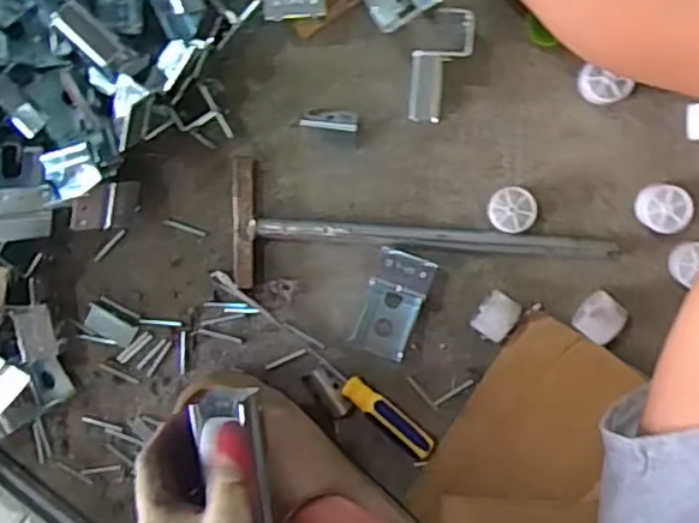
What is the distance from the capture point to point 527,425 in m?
0.598

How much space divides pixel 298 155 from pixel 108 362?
0.251 m

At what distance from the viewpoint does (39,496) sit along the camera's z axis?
67.6 cm

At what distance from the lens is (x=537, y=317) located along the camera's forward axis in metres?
0.592

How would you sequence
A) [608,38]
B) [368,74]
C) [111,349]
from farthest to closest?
[111,349], [368,74], [608,38]

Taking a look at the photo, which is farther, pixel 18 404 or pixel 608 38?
pixel 18 404

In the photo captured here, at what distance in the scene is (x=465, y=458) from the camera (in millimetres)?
610

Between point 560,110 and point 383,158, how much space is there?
0.462ft

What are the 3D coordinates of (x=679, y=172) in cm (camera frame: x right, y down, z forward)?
(25.1, -6.8, 56.4)

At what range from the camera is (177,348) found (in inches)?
25.18

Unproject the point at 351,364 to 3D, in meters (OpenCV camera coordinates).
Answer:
(0.001, 0.085, 0.616)

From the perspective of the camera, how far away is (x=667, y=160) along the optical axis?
563 mm

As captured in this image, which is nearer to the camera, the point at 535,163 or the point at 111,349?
the point at 535,163

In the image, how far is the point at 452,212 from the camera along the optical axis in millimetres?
593

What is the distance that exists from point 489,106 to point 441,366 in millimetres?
214

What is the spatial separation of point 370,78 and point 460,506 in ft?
1.159

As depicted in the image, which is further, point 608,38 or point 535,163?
point 535,163

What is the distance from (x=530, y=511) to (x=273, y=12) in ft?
1.443

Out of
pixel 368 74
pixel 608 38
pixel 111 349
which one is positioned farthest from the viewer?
pixel 111 349

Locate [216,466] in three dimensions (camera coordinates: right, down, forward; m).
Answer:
(-0.086, 0.132, 0.478)

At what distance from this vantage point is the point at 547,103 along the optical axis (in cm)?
56.9

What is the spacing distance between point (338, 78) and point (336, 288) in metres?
0.171

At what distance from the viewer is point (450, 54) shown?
54.2 centimetres
